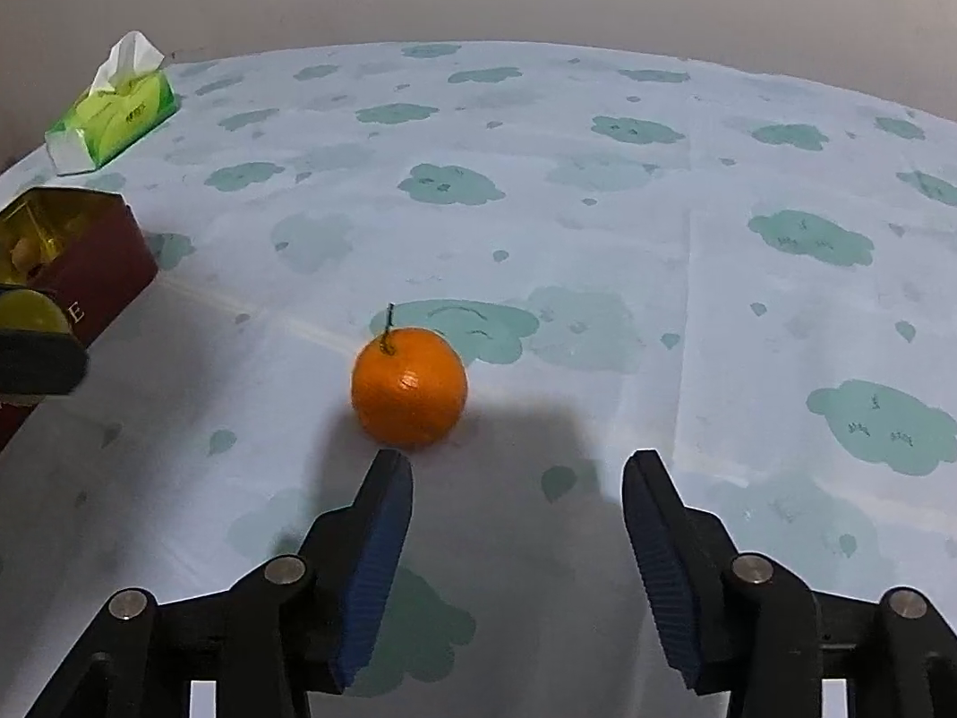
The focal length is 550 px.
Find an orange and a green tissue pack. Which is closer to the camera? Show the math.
Orange: at (407, 379), depth ≈ 16.8 cm
Green tissue pack: at (128, 96), depth ≈ 44.0 cm
Compare the depths: 16.8 < 44.0
Closer: orange
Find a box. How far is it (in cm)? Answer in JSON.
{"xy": [79, 245], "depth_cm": 21.5}
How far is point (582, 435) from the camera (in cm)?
18.5
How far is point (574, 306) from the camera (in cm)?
23.3
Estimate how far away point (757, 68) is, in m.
0.642
